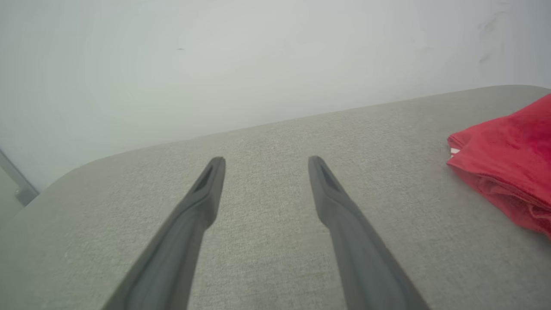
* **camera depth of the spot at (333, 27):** 51 cm
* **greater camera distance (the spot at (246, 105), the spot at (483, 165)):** The spot at (246, 105)
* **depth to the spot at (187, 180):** 30 cm
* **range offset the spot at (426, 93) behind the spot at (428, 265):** 46 cm
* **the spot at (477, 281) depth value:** 15 cm
